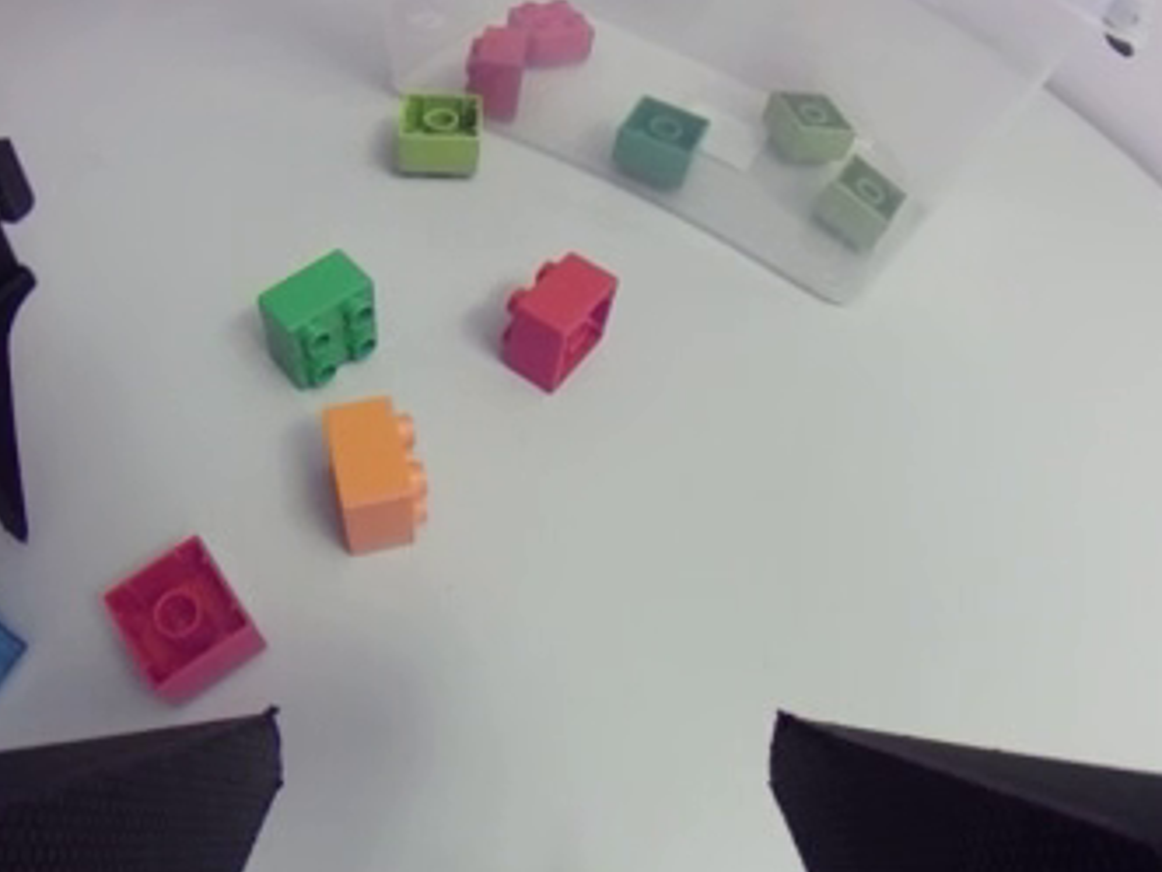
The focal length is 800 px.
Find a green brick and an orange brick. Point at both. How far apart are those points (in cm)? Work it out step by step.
Green brick: at (323, 327), depth ~ 22.7 cm
Orange brick: at (369, 432), depth ~ 20.9 cm
Difference in the image plane ~ 3.9 cm
Depth difference = 22.7 - 20.9 = 1.8 cm
Total distance = sqrt(difference in the image plane**2 + depth difference**2) = sqrt(3.9**2 + 1.8**2) = 4.3 cm
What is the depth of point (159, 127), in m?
0.301
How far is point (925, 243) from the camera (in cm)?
32.4
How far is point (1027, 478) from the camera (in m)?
0.273
